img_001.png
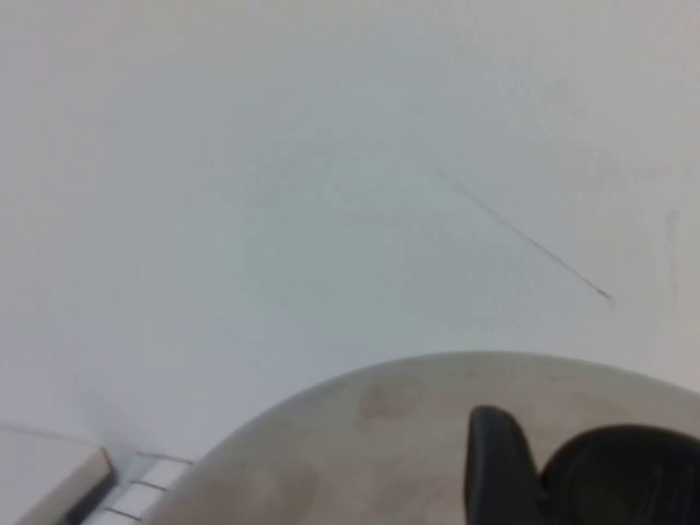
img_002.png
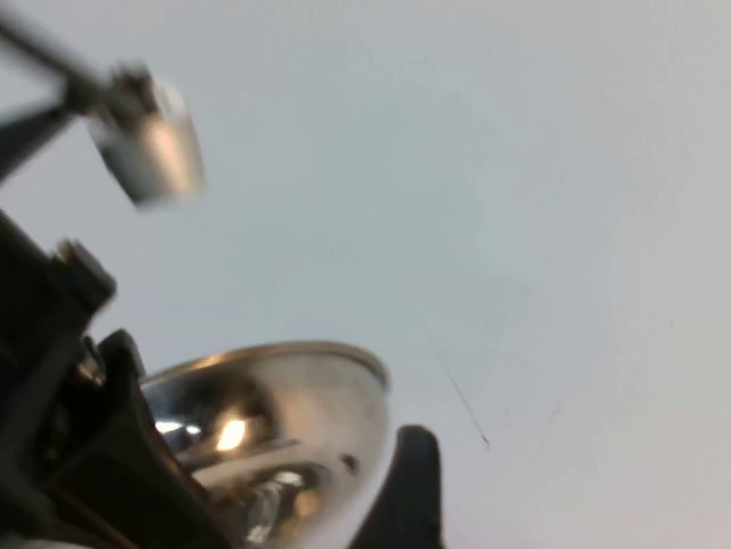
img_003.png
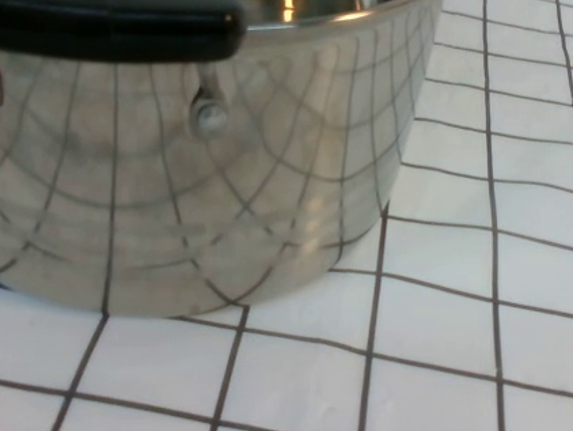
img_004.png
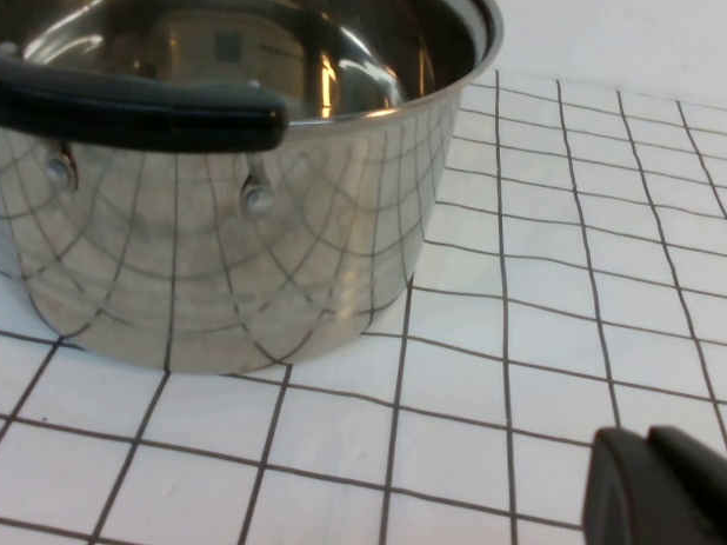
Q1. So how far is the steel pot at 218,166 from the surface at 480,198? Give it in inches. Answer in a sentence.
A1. The segment joining the steel pot at 218,166 and the surface at 480,198 has a length of 9.6 in.

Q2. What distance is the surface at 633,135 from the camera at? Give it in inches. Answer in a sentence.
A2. Measured from the camera, the surface at 633,135 is 20.4 in away.

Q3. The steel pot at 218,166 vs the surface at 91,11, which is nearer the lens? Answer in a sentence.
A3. Between the steel pot at 218,166 and the surface at 91,11, the one more in the foreground is the steel pot at 218,166.

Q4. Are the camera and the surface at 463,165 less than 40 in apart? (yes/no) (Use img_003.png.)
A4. yes

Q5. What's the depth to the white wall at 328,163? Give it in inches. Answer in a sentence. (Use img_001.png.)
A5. From the lens, the white wall at 328,163 is about 18.7 in away.

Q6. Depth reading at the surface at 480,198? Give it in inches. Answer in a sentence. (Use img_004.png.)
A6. The distance from the camera to the surface at 480,198 is 16.9 in.

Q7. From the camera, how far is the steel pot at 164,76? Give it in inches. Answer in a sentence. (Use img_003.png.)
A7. From the lens, the steel pot at 164,76 is about 8.6 in away.

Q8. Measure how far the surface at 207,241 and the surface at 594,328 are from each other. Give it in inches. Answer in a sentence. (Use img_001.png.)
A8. Going straight from the surface at 207,241 to the surface at 594,328 covers 12.5 in.

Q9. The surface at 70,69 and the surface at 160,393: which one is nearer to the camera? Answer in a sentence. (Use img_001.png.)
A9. Looking at the surface at 70,69 and the surface at 160,393, what sits nearer the lens is the surface at 70,69.

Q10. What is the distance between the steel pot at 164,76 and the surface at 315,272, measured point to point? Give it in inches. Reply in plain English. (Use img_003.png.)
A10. Straight-line distance, the steel pot at 164,76 to the surface at 315,272: 4.9 in.

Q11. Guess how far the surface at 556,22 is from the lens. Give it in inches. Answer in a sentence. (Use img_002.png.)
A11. From where the picture was taken, the surface at 556,22 is about 19.5 in away.

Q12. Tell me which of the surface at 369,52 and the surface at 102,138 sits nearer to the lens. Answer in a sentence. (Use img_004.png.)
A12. Out of the surface at 369,52 and the surface at 102,138, closest to the camera is the surface at 102,138.

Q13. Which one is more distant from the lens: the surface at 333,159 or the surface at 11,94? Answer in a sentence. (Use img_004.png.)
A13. Of the two, the surface at 333,159 and the surface at 11,94, the farther is the surface at 333,159.

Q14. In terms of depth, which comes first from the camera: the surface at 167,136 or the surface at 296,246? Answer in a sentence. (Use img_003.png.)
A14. From the camera's viewpoint, the closer of the surface at 167,136 and the surface at 296,246 is the surface at 167,136.

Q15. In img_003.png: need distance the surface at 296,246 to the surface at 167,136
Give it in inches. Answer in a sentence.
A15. The surface at 167,136 lies at a distance from the surface at 296,246 of about 3.2 in.

